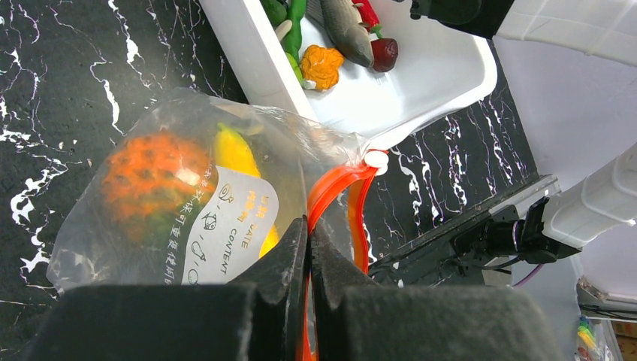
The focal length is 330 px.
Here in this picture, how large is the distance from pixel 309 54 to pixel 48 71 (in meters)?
0.295

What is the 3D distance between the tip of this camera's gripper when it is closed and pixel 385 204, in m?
0.364

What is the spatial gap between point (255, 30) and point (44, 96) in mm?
222

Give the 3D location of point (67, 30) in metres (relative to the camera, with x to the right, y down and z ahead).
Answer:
(-0.253, -0.158, 0.331)

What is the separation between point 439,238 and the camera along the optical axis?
53.8 cm

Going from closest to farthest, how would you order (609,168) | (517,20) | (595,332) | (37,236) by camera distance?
(517,20) < (37,236) < (609,168) < (595,332)

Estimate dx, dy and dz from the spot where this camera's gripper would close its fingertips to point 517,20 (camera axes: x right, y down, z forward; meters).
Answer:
(0.162, -0.146, 0.100)

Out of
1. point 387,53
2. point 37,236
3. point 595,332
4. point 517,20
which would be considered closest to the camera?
point 517,20

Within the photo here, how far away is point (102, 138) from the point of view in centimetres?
33.1

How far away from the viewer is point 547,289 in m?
0.662

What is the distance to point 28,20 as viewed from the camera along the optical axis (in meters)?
0.317

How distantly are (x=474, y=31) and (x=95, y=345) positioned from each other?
0.317 metres

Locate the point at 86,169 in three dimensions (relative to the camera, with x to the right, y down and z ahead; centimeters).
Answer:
(-22.5, -1.4, 32.0)

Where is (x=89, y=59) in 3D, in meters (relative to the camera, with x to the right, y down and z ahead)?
(-0.234, -0.131, 0.337)

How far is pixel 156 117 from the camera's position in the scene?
353 millimetres

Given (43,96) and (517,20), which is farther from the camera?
(43,96)

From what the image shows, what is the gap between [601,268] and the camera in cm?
71.5

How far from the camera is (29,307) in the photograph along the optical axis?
285 millimetres

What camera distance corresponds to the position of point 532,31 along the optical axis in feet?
0.825

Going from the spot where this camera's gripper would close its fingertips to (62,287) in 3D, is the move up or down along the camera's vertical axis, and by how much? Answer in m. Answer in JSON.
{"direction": "down", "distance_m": 0.078}

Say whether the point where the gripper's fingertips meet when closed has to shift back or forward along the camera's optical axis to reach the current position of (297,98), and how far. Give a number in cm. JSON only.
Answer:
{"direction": "forward", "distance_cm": 13.1}

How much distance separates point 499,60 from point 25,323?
88.6 centimetres

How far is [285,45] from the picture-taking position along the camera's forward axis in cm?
42.9

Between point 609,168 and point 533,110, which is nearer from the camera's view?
point 609,168

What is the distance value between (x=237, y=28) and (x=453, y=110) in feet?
0.830

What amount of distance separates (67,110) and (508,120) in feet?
2.513
